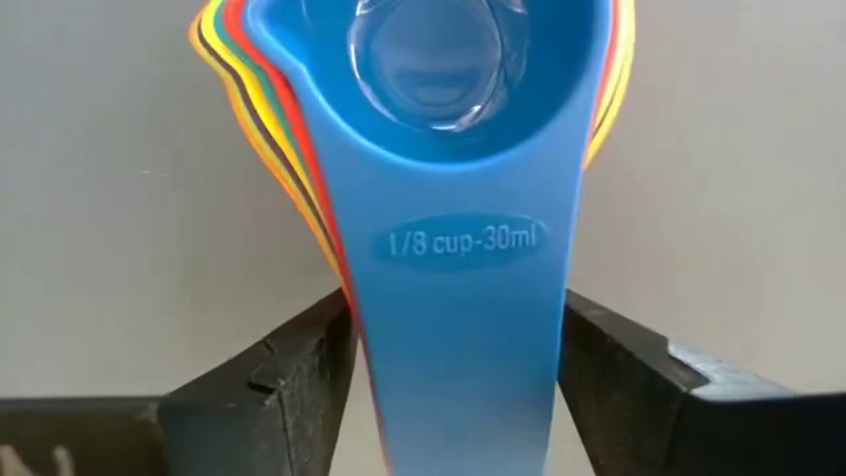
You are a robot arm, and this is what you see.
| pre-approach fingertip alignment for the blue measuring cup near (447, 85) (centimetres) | left: 0.6 and up: 5.4 |
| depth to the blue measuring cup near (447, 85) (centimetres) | 7.7 |
